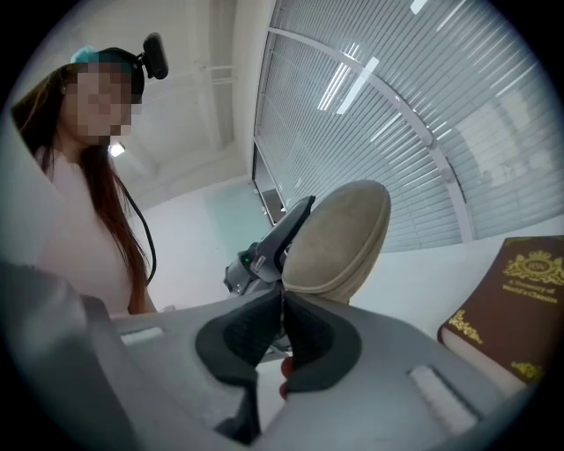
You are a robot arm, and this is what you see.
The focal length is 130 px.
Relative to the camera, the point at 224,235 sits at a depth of 199 centimeters.
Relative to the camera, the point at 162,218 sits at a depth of 183 centimeters.
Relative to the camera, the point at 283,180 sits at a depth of 115 centimeters.
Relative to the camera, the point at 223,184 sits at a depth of 220 centimeters.
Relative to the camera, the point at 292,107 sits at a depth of 68 centimeters.
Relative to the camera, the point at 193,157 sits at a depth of 237 centimeters.
